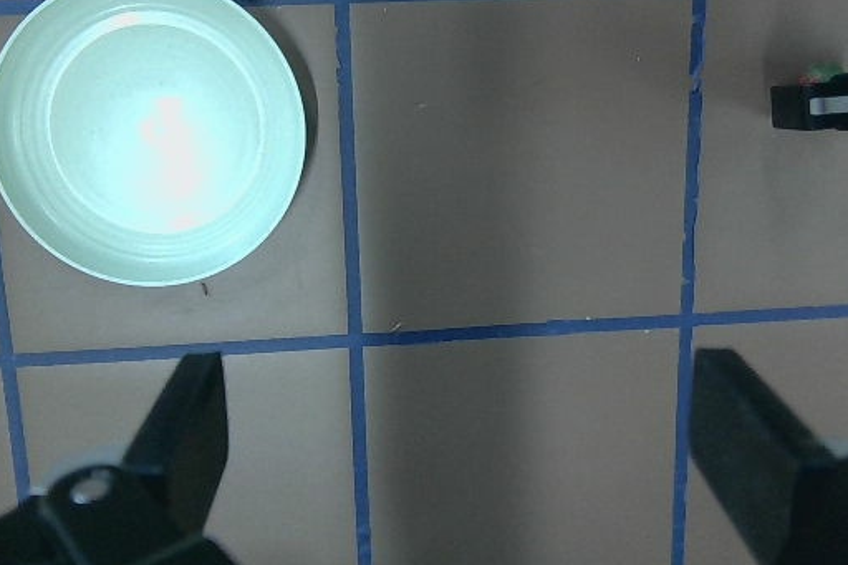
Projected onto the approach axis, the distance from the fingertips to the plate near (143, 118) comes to 0.343 metres.
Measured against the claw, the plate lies left.
